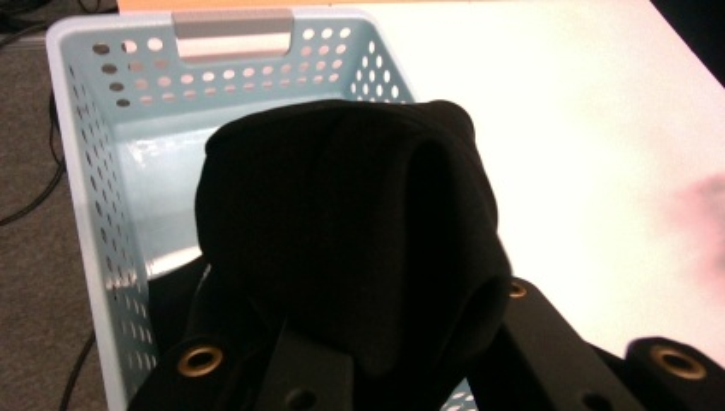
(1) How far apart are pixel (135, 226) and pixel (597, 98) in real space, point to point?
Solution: ~538 mm
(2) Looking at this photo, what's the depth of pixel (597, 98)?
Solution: About 481 mm.
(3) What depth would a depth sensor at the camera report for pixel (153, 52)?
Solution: The depth is 242 mm.
